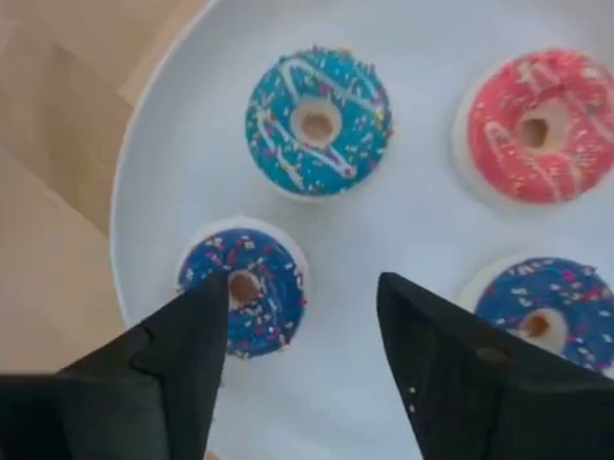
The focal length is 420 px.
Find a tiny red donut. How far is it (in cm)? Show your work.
Pixel: (545, 128)
Edge pixels: (501, 194), (588, 57)
Span in pixels = sqrt((588 - 501)^2 + (194 - 57)^2) = 162 px
Actual span ≈ 4.6 cm
Depth = focal length * actual span / span in pixels = 420 * 4.6 / 162 = 11.9 cm
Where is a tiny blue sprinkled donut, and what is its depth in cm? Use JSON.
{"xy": [545, 300], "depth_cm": 12.4}
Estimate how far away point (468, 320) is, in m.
0.078
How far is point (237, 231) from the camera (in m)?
0.140
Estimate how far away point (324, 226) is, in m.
0.139
